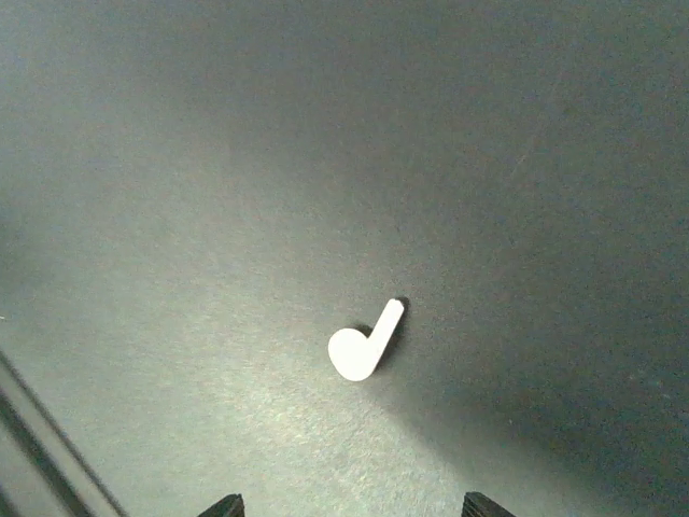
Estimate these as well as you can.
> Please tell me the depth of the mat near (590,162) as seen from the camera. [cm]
15.8
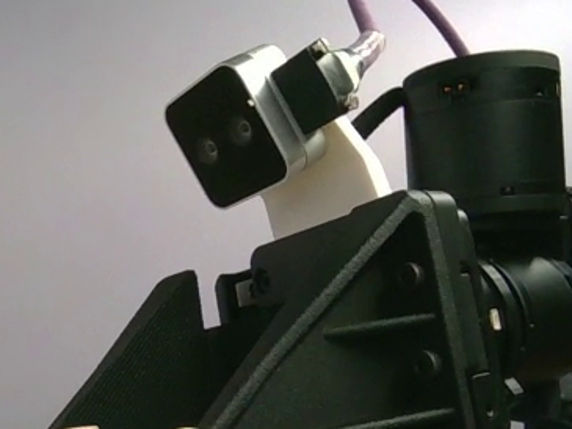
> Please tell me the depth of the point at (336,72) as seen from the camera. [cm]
21.5
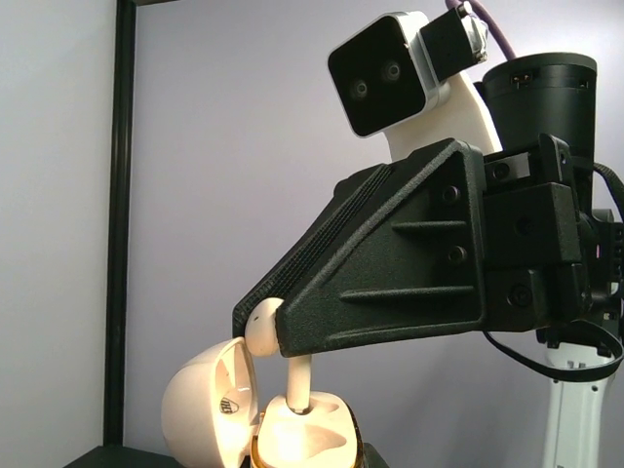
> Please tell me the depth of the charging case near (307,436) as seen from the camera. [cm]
10.4
